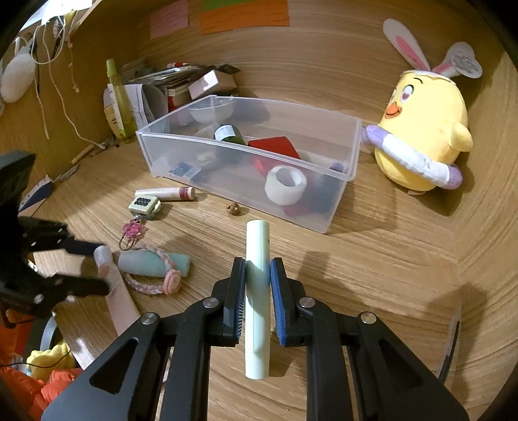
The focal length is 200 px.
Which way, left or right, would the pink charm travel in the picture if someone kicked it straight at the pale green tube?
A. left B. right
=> B.
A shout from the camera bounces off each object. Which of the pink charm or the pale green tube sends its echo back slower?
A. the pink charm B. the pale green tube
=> A.
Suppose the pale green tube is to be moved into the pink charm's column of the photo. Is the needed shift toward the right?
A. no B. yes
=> A.
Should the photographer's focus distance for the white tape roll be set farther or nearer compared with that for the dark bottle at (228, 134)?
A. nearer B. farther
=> A.
